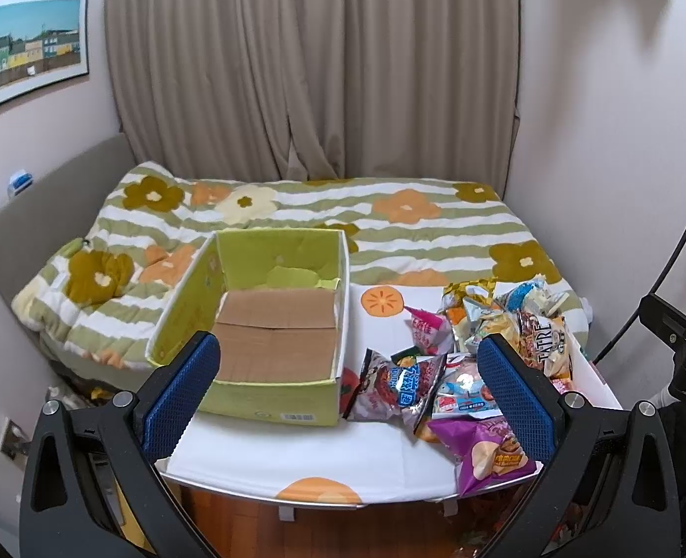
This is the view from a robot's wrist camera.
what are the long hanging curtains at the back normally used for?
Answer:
covering a window and blocking light
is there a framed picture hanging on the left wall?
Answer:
yes, there's a framed picture on the left wall.
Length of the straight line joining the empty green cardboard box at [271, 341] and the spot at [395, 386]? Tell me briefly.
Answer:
Estimated: 22.0 centimetres.
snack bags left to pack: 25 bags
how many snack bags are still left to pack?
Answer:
there are 25 bags left to pack.
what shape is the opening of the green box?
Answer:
the opening of the green box is roughly rectangular.
